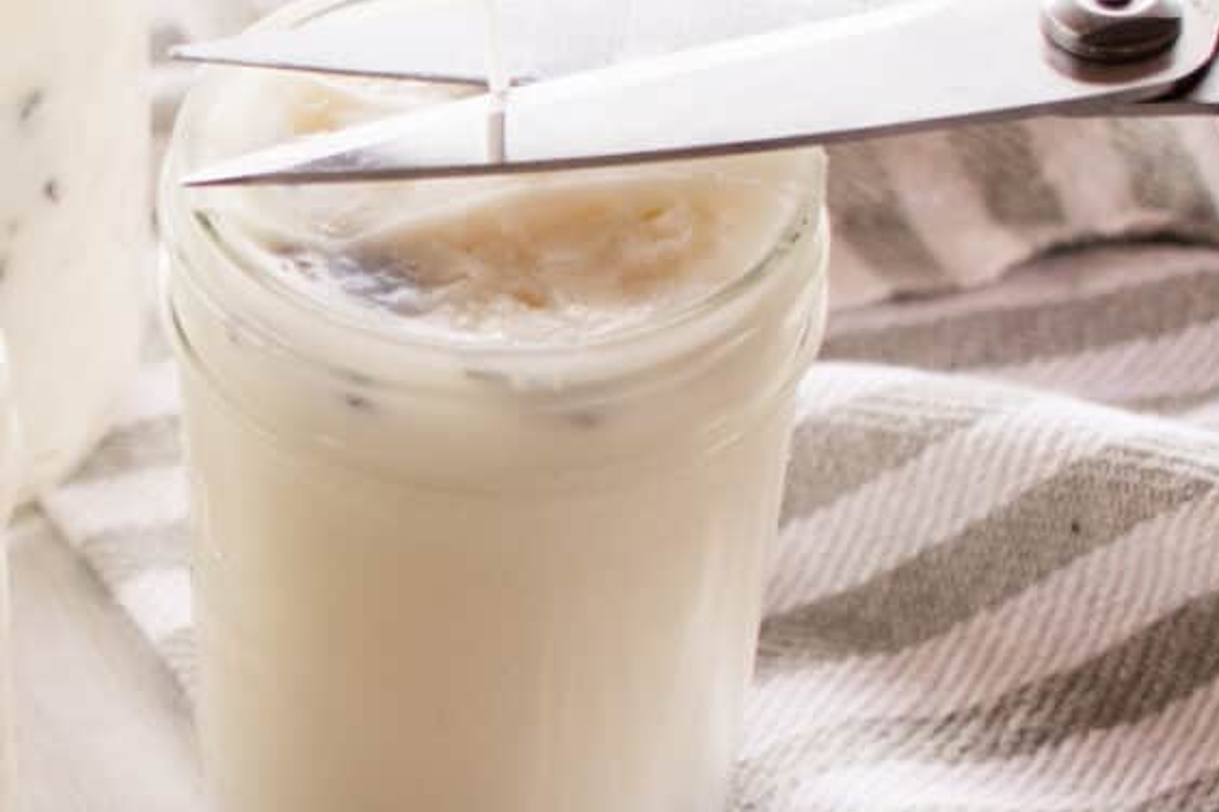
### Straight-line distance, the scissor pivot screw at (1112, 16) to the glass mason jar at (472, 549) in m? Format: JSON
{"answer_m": 0.089}

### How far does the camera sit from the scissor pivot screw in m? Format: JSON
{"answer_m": 0.488}

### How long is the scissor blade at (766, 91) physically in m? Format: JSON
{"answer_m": 0.109}

